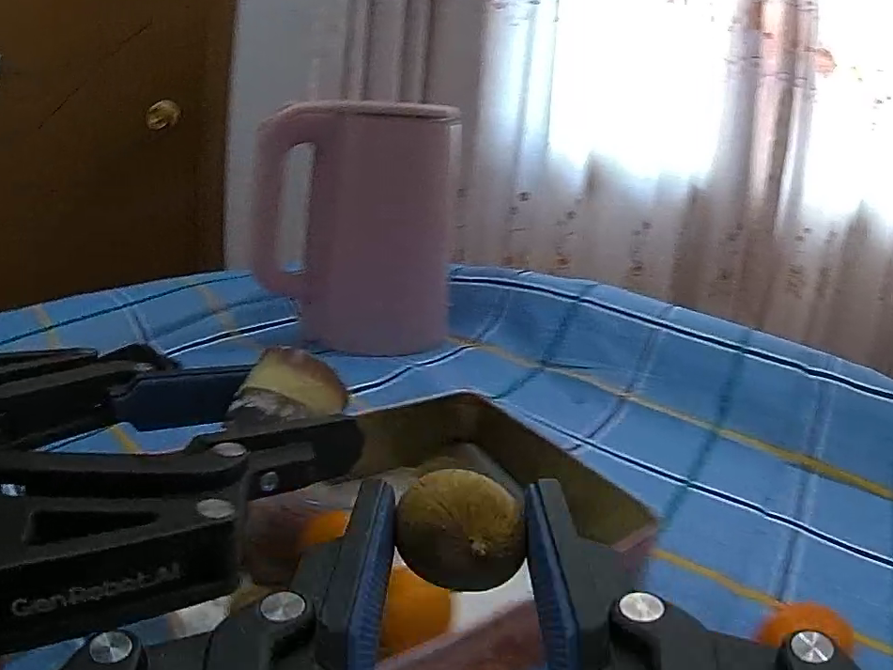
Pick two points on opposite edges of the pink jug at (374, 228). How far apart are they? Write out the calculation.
True span ≈ 16.6 cm
Edges: (254, 222), (450, 232)
Apparent span = √((450 - 254)² + (232 - 222)²) = 196 px
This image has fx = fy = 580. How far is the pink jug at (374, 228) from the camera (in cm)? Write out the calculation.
Depth = focal length × true span / apparent span = 580 × 16.6 / 196 = 49.1 cm
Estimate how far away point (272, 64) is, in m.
0.94
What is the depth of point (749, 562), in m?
0.27
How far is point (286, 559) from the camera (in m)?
0.22
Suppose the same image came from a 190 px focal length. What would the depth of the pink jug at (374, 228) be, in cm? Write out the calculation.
Depth = focal length × true span / apparent span = 190 × 16.6 / 196 = 16.1 cm
